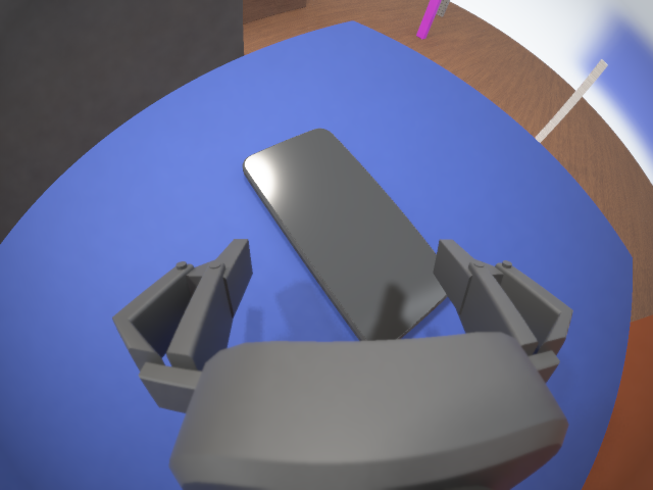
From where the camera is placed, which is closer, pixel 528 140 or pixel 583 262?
pixel 583 262

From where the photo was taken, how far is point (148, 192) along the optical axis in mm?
170

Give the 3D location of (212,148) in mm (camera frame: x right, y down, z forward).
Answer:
(-86, -73, 192)

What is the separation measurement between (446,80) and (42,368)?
0.49 meters

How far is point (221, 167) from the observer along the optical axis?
0.19 metres

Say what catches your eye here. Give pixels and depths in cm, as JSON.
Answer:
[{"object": "phone", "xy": [348, 234], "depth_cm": 17.0}]

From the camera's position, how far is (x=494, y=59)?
1.86 meters

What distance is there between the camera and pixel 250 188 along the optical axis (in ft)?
0.60

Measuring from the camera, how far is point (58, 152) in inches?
13.02

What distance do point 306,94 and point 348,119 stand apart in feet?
0.16

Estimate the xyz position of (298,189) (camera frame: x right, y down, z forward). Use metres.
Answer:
(-0.018, -0.036, 0.177)

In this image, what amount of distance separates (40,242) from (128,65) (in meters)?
0.41

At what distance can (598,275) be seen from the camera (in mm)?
207

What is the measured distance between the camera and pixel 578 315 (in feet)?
0.60

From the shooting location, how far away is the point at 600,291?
199 millimetres

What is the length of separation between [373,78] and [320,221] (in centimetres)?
19.4

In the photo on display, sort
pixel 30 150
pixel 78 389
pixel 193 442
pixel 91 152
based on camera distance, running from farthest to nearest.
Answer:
pixel 30 150 > pixel 91 152 > pixel 78 389 > pixel 193 442

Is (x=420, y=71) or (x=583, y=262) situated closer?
(x=583, y=262)
